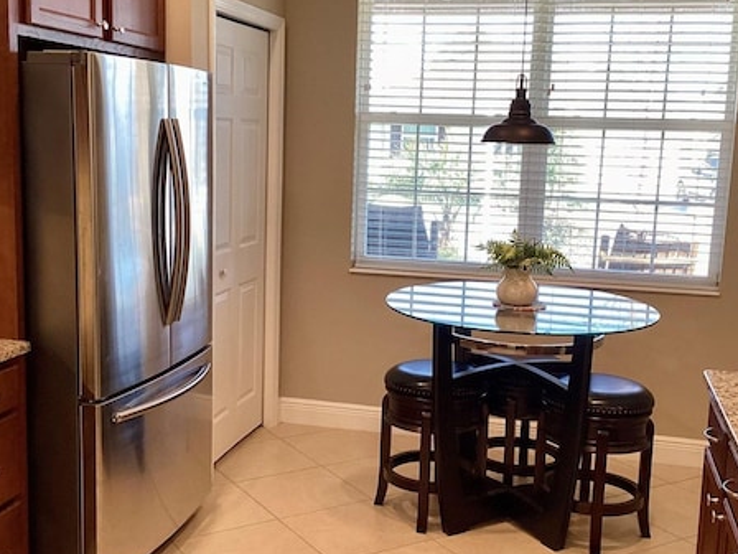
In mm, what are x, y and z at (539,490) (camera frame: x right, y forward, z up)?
(669, 3470, -837)

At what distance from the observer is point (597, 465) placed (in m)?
3.25

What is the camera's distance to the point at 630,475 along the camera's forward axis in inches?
166

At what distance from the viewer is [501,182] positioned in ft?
14.2

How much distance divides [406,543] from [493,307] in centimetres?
96

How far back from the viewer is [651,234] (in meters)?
4.21

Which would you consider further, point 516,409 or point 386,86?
point 386,86

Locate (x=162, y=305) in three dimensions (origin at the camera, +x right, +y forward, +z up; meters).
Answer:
(-0.68, 2.90, -0.09)

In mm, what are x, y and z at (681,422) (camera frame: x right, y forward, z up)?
(1507, 4270, -704)

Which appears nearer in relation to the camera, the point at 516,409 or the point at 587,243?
the point at 516,409

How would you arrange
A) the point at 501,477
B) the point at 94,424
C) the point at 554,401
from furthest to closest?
the point at 501,477 → the point at 554,401 → the point at 94,424

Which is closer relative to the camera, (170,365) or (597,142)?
(170,365)

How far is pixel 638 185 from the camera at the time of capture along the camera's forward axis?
13.7ft

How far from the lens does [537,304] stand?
11.6ft

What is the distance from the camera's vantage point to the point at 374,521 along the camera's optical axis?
3.54 meters

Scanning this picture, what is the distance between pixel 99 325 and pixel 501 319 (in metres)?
1.42

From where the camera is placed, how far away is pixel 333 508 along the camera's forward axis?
12.0 feet

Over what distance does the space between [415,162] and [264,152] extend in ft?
2.47

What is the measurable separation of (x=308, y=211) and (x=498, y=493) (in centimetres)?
176

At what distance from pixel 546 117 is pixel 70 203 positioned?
2453mm

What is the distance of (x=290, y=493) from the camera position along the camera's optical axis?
379 centimetres

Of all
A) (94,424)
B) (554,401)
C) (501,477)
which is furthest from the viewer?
(501,477)

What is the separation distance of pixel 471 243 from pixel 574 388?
1.35 meters
